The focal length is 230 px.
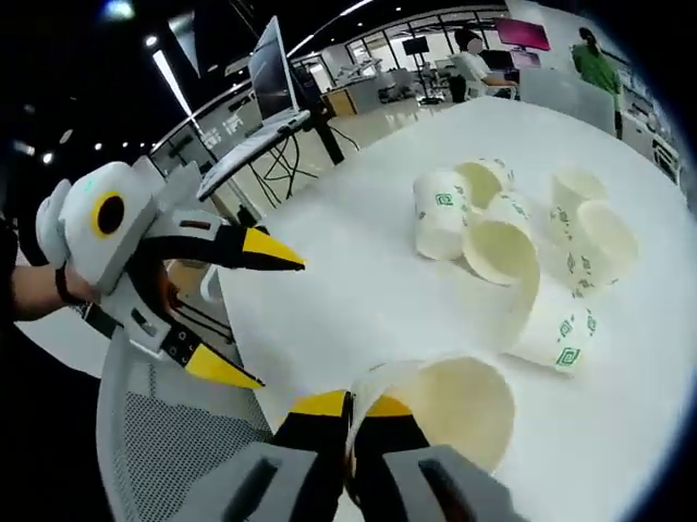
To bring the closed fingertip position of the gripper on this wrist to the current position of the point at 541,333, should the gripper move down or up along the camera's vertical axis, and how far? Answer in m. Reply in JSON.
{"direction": "up", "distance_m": 0.022}

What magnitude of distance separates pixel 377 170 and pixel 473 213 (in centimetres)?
26.2

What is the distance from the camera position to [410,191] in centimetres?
33.0

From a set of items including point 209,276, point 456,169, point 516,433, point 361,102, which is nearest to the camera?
point 516,433

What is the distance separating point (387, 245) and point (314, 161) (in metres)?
2.949

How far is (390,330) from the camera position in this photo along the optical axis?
8.29 inches

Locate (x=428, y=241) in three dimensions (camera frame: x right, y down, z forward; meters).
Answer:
(0.078, -0.038, 0.214)

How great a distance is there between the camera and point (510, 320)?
6.59 inches

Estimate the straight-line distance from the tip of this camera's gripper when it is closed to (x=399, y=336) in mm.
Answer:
83

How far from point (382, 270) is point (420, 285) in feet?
0.163

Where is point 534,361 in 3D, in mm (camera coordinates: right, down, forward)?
(133, 59, 118)

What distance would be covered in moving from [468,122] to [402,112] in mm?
3581

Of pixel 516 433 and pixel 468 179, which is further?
pixel 468 179

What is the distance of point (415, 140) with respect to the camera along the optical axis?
0.453 meters

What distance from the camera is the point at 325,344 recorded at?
228 millimetres

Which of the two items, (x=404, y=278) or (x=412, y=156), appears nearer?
(x=404, y=278)

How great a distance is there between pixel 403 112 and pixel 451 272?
160.76 inches

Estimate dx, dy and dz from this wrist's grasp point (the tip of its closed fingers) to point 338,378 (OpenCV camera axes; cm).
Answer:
(-2.2, 3.7, 7.2)

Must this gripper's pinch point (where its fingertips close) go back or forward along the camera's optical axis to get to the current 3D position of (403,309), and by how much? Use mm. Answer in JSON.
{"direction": "forward", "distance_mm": 91}

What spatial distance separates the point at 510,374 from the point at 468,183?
0.201m

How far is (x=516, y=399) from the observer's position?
5.01 inches

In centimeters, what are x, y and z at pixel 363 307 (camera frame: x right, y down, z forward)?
(1.4, 2.8, 23.7)

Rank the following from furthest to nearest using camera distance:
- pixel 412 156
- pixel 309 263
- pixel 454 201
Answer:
1. pixel 412 156
2. pixel 309 263
3. pixel 454 201

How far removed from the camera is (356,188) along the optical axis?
15.48 inches

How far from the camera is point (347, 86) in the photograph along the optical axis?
3.140 metres

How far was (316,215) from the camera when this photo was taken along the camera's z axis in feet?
1.263

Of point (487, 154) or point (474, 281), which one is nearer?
point (474, 281)
